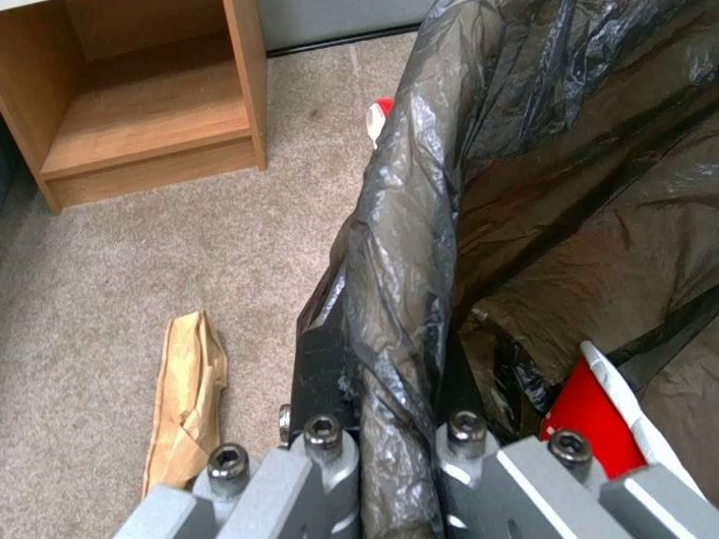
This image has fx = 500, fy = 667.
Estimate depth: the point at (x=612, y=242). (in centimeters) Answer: 21.5 centimeters.
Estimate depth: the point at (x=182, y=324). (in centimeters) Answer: 63.2 centimeters.
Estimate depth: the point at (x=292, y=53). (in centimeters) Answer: 106.3 centimeters.
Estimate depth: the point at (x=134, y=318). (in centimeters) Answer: 69.9 centimeters.
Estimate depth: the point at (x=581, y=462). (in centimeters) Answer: 9.2 centimeters.
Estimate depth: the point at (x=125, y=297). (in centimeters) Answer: 72.3 centimeters.
